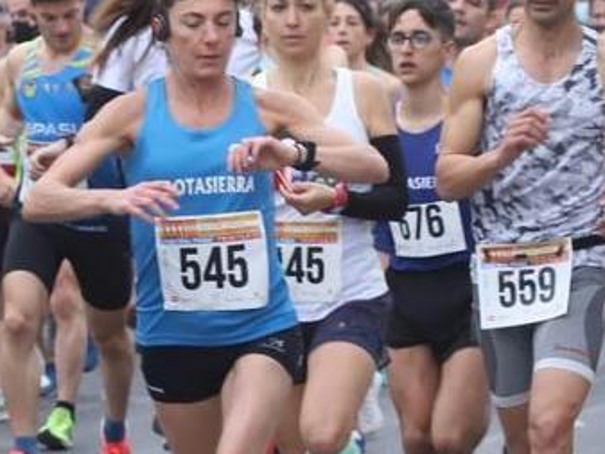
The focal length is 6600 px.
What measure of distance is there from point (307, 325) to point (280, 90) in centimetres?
65

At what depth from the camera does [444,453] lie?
1895 cm

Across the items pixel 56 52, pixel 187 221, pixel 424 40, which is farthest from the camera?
pixel 56 52

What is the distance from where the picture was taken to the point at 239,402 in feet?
52.4

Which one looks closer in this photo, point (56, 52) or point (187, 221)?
point (187, 221)

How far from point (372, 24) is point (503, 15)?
11309mm

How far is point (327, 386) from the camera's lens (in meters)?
16.9

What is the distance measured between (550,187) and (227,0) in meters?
2.42

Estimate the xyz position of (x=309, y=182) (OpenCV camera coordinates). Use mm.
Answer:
(18, -114, 16834)

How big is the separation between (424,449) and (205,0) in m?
2.69

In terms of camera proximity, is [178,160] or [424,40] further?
[424,40]

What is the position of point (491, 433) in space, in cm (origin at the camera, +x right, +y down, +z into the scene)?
(80, 87, 2790)

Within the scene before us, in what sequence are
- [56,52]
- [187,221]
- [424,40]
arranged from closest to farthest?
[187,221]
[424,40]
[56,52]

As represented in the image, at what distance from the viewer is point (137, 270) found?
55.0 ft

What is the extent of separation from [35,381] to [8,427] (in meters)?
3.83

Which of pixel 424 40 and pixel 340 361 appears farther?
pixel 424 40

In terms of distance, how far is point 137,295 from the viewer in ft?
55.2

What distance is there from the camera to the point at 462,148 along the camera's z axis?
1878cm

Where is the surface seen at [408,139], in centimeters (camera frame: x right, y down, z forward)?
(33, -28, 2083)

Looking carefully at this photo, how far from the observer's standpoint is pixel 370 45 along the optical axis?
943 inches

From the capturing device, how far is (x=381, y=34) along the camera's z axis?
2433 centimetres

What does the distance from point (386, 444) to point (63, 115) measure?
85.5 inches

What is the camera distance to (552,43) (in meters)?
18.9
